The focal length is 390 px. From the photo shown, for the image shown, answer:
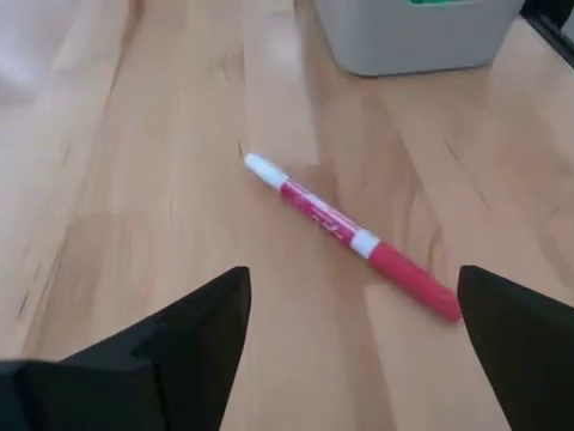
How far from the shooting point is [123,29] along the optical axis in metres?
0.334

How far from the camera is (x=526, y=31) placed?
312 millimetres

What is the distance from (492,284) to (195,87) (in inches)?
9.65

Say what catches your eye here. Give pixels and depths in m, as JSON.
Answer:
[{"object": "pink marker", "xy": [349, 237], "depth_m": 0.181}]

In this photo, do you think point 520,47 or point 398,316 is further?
point 520,47

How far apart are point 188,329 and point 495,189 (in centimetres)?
19.3

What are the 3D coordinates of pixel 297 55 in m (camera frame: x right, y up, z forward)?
(0.008, 0.122, 0.298)

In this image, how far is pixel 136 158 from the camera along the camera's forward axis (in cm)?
23.6

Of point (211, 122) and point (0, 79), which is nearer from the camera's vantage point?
point (211, 122)

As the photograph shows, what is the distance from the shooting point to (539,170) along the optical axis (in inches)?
8.38

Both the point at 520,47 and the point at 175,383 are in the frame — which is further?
the point at 520,47

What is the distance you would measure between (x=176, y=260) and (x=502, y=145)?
0.657ft

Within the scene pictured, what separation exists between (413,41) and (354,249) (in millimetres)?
161

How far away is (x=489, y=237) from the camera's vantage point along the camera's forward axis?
0.187 m

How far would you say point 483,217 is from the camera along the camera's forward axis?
0.639 feet

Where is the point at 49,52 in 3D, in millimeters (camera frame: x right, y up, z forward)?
(-182, 126, 316)

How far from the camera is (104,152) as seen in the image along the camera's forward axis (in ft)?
0.792

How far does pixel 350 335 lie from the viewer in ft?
0.530
